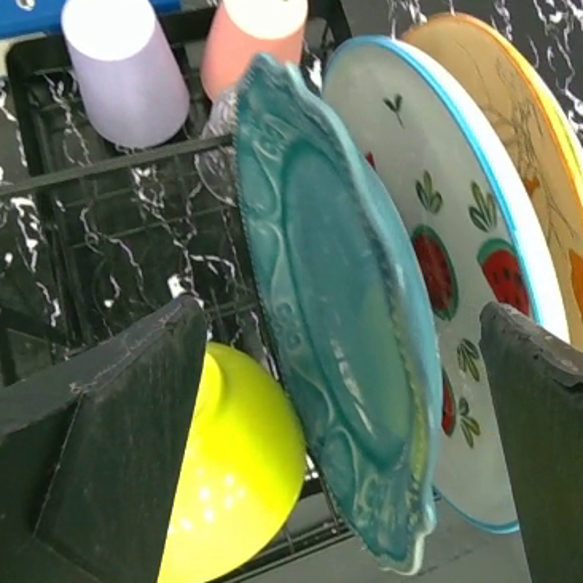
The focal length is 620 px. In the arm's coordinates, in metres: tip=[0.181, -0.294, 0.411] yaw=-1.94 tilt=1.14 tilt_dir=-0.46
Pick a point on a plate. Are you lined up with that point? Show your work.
Plate: at (336, 269)
Going straight down, the gripper lands at: (251, 379)
Offset right in the image ≈ 0.017 m
Offset up in the image ≈ 0.036 m
Image right, in the arm's axes = (cos(yaw), sin(yaw)) = (cos(-1.94), sin(-1.94)) = (-0.361, -0.933)
Image up, in the arm's axes = (-sin(yaw), cos(yaw)) = (0.933, -0.361)
Move = offset right · image right + offset up · image up = 0.017 · (-0.361, -0.933) + 0.036 · (0.933, -0.361) = (0.027, -0.029) m
New position = tip + move = (0.181, -0.294) + (0.027, -0.029) = (0.208, -0.323) m
Distance to move = √(0.027² + (-0.029)²) = 0.040 m
Lined up (within 0.02 m)? 0.040 ≥ 0.02, so no
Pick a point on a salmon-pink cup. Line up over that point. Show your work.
Salmon-pink cup: at (262, 11)
Going straight down, the gripper lands at: (251, 379)
Offset right in the image ≈ -0.016 m
Offset up in the image ≈ 0.252 m
Image right, in the arm's axes = (cos(yaw), sin(yaw)) = (cos(-1.94), sin(-1.94)) = (-0.361, -0.933)
Image up, in the arm's axes = (-sin(yaw), cos(yaw)) = (0.933, -0.361)
Move = offset right · image right + offset up · image up = -0.016 · (-0.361, -0.933) + 0.252 · (0.933, -0.361) = (0.241, -0.076) m
New position = tip + move = (0.181, -0.294) + (0.241, -0.076) = (0.422, -0.370) m
Distance to move = √(0.241² + (-0.076)²) = 0.253 m
Lined up before the move (within 0.02 m)? 0.253 ≥ 0.02, so no
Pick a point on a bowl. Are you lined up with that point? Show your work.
Bowl: at (244, 462)
Going straight down, the gripper lands at: (251, 379)
Offset right in the image ≈ -0.016 m
Offset up in the image ≈ -0.044 m
Image right, in the arm's axes = (cos(yaw), sin(yaw)) = (cos(-1.94), sin(-1.94)) = (-0.361, -0.933)
Image up, in the arm's axes = (-sin(yaw), cos(yaw)) = (0.933, -0.361)
Move = offset right · image right + offset up · image up = -0.016 · (-0.361, -0.933) + (-0.044) · (0.933, -0.361) = (-0.035, 0.031) m
New position = tip + move = (0.181, -0.294) + (-0.035, 0.031) = (0.146, -0.263) m
Distance to move = √((-0.035)² + 0.031²) = 0.047 m
Lined up (within 0.02 m)? 0.047 ≥ 0.02, so no
